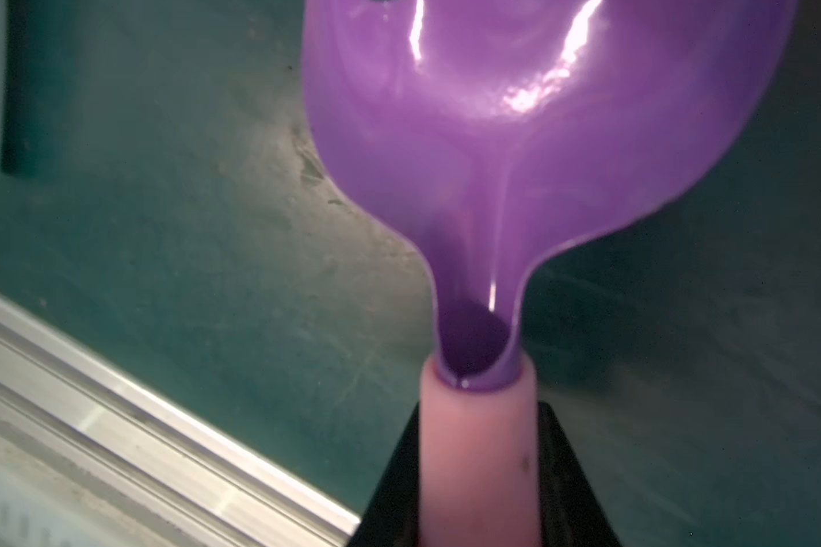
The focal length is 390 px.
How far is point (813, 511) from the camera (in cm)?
10.8
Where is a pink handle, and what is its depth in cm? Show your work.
Position in the image: (480, 466)
Edges: (420, 463), (538, 463)
Apparent size = 538 - 420 = 118 px
Real size ≈ 2.0 cm
Distance = focal length × real size / apparent size = 390 × 2.0 / 118 = 6.6 cm
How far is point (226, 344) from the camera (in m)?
0.128
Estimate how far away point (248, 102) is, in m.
0.105
